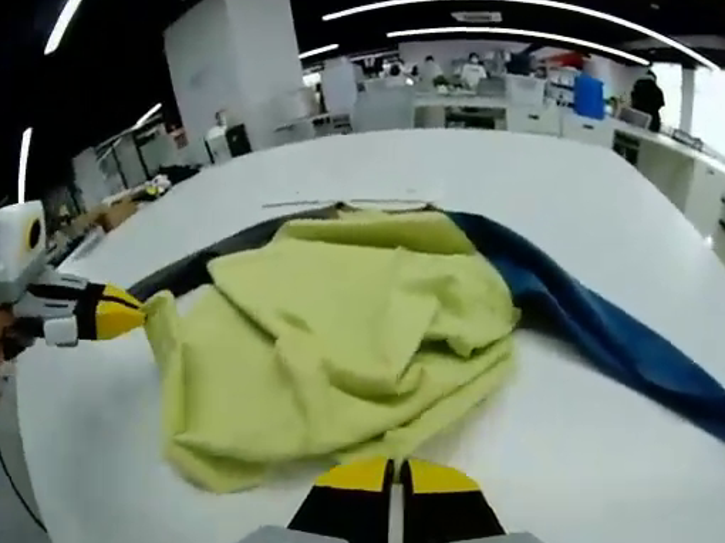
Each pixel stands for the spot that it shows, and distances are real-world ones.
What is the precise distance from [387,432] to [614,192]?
0.522m

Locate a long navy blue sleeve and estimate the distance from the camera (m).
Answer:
(631, 350), 0.137 m

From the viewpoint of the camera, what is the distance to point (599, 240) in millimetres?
258

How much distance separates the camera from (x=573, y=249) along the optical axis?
25.1 cm

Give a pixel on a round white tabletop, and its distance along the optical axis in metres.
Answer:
(603, 465), 0.094 metres

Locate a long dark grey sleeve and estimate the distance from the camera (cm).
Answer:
(185, 269), 32.7 cm

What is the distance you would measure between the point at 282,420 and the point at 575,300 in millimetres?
209

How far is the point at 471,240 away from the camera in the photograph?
0.844 ft

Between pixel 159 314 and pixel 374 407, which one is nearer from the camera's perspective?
pixel 374 407

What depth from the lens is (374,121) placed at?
1.732 m

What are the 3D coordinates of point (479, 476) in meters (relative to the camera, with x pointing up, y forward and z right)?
(-0.098, 0.113, 0.056)

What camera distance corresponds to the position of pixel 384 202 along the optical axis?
402 millimetres

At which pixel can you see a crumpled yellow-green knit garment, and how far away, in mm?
(340, 344), 184 mm

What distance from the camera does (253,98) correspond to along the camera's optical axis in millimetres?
2374

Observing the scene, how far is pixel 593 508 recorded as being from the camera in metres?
0.078

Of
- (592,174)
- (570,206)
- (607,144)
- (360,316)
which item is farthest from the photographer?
(607,144)

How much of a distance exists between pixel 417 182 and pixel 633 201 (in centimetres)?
36.9

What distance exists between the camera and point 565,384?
0.142 metres

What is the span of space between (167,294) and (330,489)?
0.218 metres

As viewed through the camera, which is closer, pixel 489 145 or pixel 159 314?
pixel 159 314

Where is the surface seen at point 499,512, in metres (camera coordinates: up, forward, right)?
(-0.110, 0.095, 0.062)
